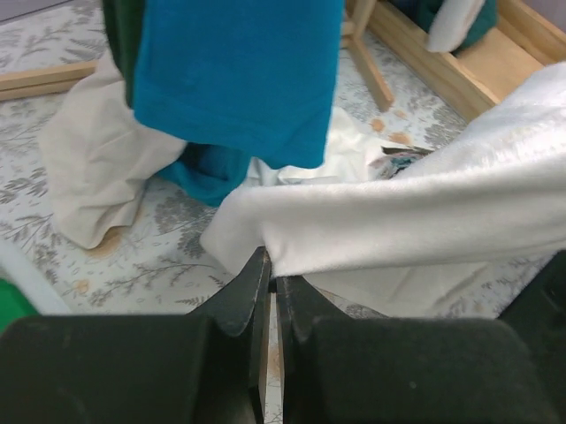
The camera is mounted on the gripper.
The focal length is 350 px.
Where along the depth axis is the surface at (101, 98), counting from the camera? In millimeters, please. It's about 403 mm away.
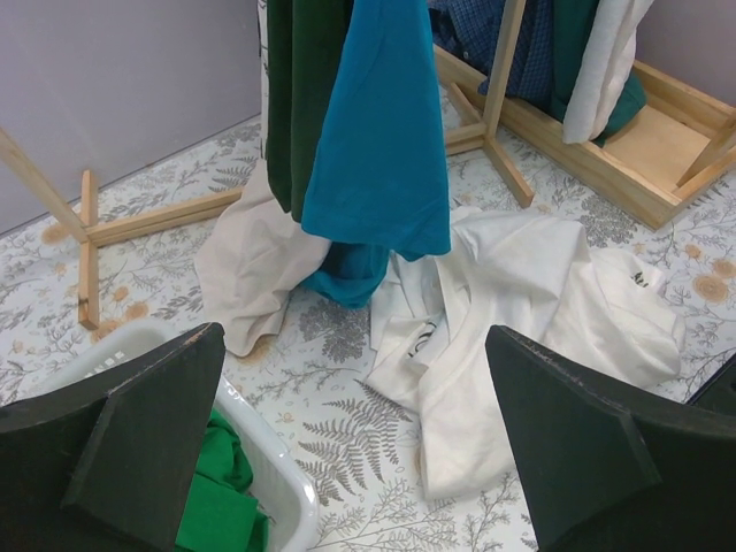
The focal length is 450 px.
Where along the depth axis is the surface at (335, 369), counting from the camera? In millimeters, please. It's about 507 mm away.
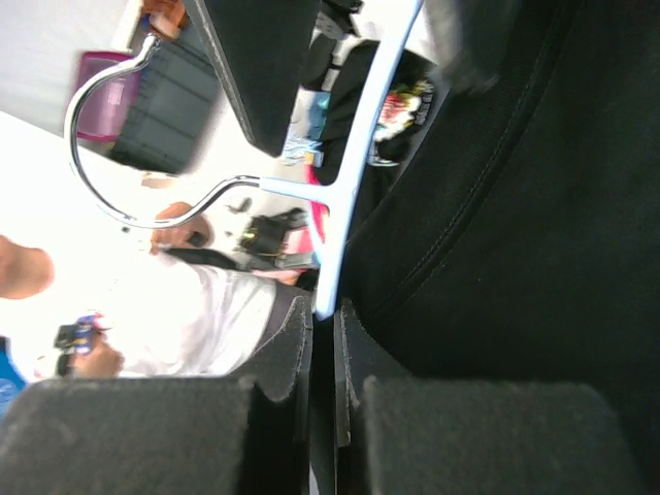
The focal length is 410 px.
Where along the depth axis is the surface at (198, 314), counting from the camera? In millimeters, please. It's about 1070 mm away.
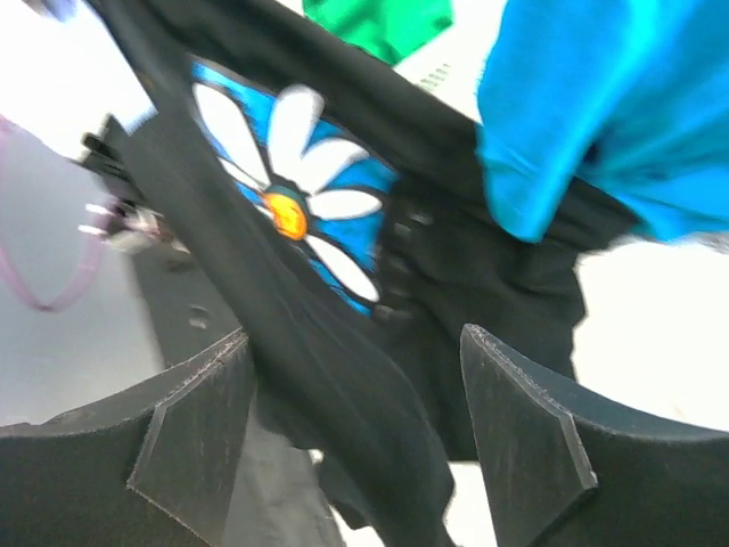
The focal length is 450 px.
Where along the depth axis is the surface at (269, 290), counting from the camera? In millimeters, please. It's about 130 mm away.
